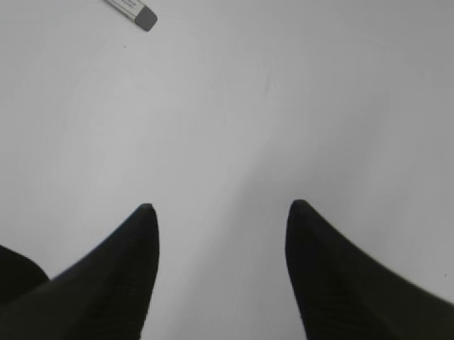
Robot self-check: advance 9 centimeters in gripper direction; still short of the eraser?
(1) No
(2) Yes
(2)
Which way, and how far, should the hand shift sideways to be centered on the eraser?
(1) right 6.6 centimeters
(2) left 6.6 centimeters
(2)
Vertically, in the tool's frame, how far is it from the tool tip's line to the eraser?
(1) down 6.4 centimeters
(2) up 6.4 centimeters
(2)
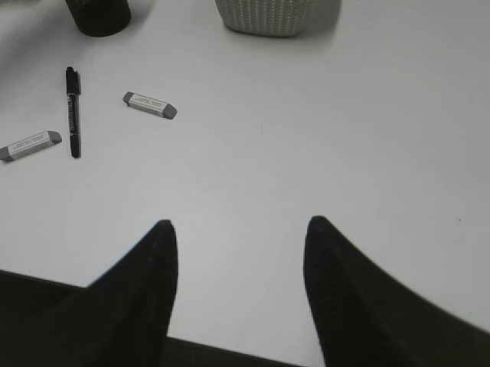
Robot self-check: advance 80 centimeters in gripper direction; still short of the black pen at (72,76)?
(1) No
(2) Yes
(1)
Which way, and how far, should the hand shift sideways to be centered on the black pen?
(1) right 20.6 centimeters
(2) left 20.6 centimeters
(2)
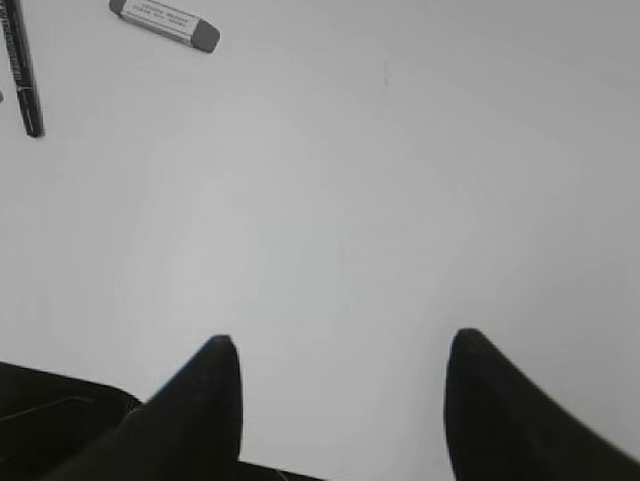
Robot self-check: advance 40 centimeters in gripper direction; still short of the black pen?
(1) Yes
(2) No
(2)
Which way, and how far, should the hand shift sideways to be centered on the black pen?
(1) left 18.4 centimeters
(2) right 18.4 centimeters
(1)
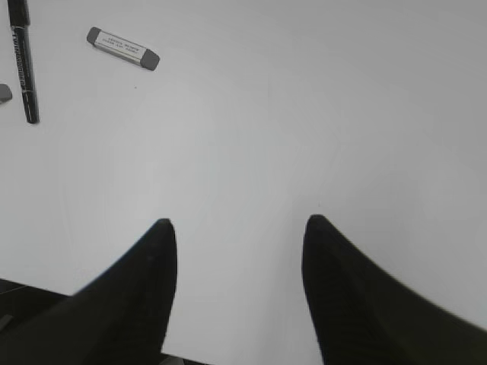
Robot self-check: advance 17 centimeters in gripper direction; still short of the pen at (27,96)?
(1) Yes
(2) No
(1)
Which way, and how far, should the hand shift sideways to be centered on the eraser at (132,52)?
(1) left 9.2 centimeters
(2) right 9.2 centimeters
(1)
